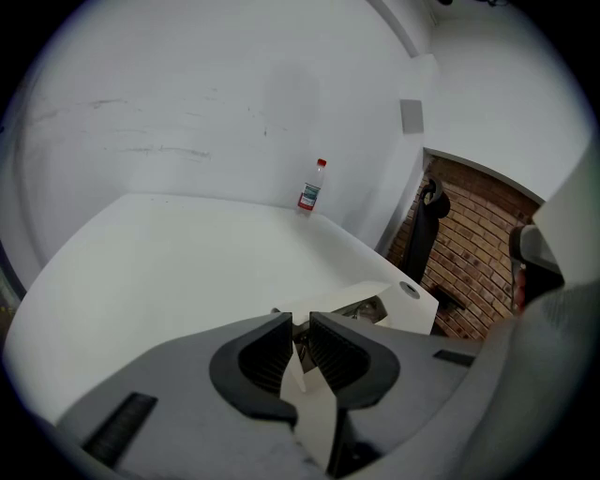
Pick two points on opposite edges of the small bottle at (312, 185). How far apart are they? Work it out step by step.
Real span ≈ 20.5 cm
Edges: (304, 209), (322, 159)
Apparent span = √((322 - 304)² + (209 - 159)²) = 53 px
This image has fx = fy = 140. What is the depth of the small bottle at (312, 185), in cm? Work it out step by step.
Depth = focal length × real span / apparent span = 140 × 20.5 / 53 = 54.2 cm
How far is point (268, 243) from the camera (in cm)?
31.4
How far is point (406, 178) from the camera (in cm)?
77.1
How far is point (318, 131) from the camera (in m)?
0.50
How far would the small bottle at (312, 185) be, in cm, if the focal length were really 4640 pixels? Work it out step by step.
Depth = focal length × real span / apparent span = 4640 × 20.5 / 53 = 1794.7 cm
